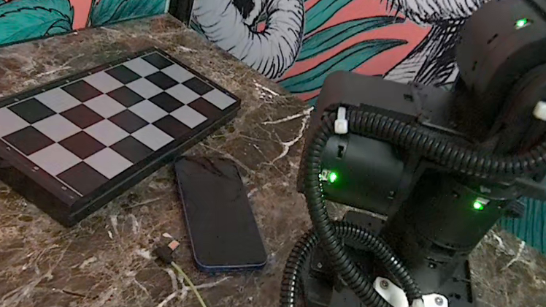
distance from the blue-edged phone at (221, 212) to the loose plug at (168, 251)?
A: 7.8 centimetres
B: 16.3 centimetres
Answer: A
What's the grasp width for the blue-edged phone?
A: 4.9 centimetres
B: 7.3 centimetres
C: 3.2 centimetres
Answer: B
